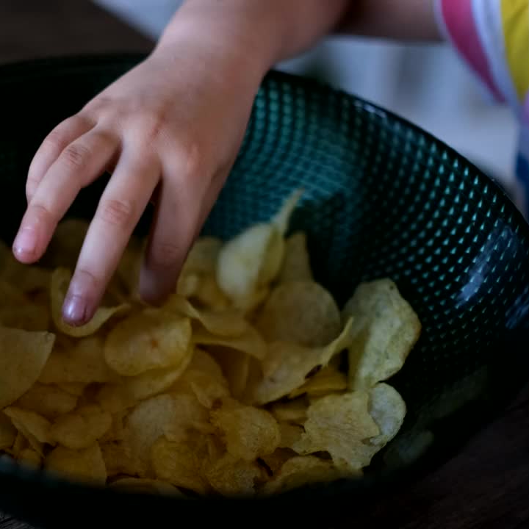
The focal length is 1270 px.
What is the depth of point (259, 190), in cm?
52.8
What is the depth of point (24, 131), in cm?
51.0
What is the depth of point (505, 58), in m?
0.544
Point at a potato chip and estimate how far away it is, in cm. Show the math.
Pixel: (253, 258)
Edges: (229, 297), (297, 191)
Apparent span = √((297 - 229)² + (297 - 191)²) = 126 px
Physical span ≈ 5.0 cm
Depth = focal length · physical span / apparent span = 1270 · 5.0 / 126 = 50.4 cm
